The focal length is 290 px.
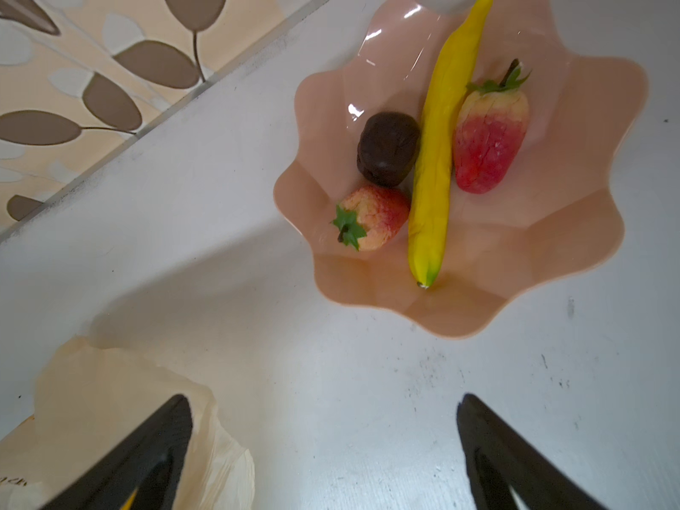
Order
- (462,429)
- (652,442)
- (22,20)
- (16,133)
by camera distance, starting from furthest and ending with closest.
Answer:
(16,133) → (22,20) → (652,442) → (462,429)

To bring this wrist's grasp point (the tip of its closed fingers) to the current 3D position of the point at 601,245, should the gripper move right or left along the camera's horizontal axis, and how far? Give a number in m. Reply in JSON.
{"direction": "right", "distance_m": 0.158}

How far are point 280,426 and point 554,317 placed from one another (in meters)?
0.270

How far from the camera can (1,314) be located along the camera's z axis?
522 mm

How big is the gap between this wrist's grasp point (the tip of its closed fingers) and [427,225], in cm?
17.4

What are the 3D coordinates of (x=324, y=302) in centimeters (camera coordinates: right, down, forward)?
(-1.7, 4.6, 30.0)

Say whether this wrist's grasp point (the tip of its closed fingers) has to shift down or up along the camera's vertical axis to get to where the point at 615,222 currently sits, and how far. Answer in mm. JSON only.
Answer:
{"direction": "up", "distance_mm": 66}

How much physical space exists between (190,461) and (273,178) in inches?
10.50

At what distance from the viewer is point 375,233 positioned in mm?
232

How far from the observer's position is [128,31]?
33.5cm

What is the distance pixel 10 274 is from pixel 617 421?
0.909 m

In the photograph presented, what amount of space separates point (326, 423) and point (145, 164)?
1.431 feet

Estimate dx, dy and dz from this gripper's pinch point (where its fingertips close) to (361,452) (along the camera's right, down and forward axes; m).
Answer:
(0.026, 0.124, 0.176)

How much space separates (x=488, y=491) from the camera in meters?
0.077

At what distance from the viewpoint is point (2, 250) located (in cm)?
55.2

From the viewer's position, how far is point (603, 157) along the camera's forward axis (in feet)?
0.623

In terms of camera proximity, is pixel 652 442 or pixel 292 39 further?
pixel 292 39

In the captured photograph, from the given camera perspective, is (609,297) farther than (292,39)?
No

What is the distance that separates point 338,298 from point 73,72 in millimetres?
459

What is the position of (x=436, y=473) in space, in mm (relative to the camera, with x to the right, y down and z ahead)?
(80, 173, 249)

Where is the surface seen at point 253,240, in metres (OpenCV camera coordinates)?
(-0.105, -0.017, 0.340)

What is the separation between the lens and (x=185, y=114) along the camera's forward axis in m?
0.408

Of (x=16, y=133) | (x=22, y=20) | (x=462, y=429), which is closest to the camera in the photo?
(x=462, y=429)

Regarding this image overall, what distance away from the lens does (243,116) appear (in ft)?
1.208

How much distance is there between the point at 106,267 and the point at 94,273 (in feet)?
0.097

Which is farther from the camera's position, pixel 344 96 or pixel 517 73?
pixel 344 96

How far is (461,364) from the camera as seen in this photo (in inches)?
9.93
